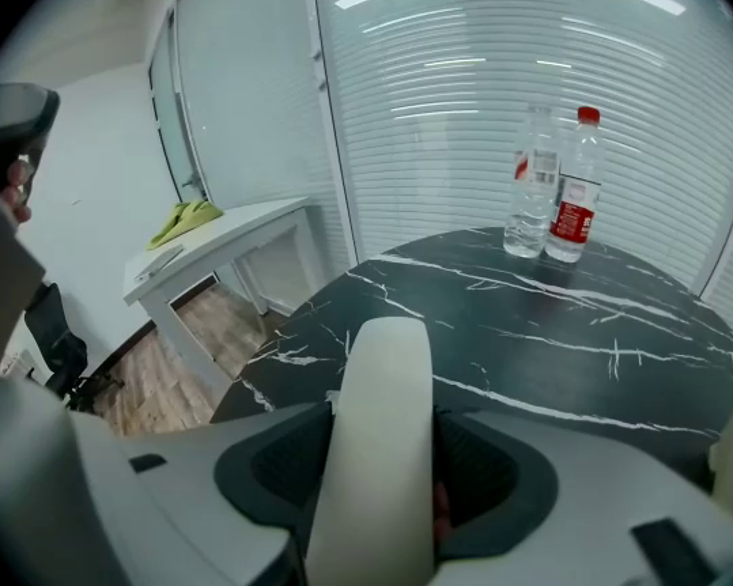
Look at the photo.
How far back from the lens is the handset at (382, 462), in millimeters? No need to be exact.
71 mm

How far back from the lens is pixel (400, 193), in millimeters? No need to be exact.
540 mm

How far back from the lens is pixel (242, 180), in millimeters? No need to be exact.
850 mm

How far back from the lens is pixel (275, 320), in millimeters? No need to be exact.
1423 mm

